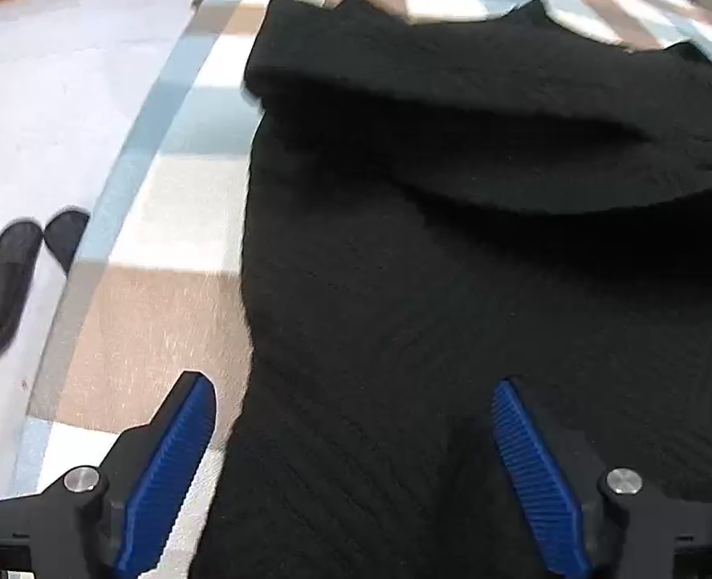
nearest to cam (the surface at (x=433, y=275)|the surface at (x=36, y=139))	The surface at (x=433, y=275)
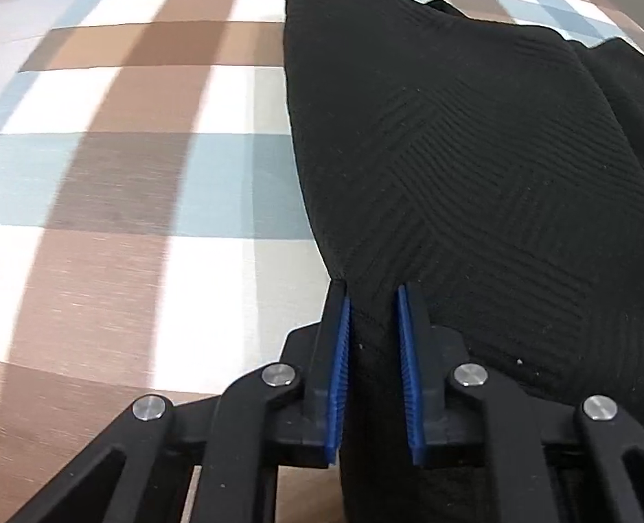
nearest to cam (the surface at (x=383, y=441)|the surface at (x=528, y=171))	The surface at (x=383, y=441)
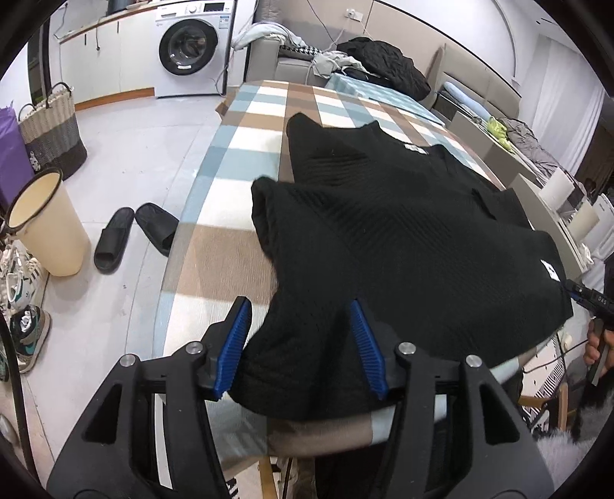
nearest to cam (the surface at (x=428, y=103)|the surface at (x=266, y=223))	The surface at (x=266, y=223)
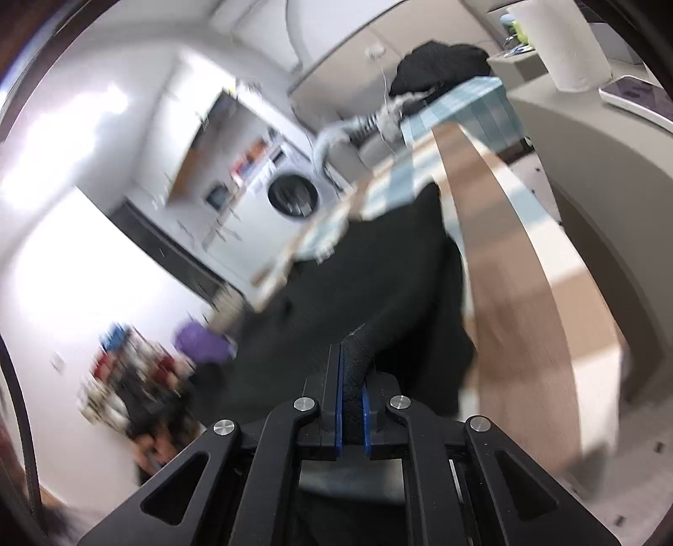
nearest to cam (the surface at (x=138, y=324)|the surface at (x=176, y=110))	The surface at (x=138, y=324)
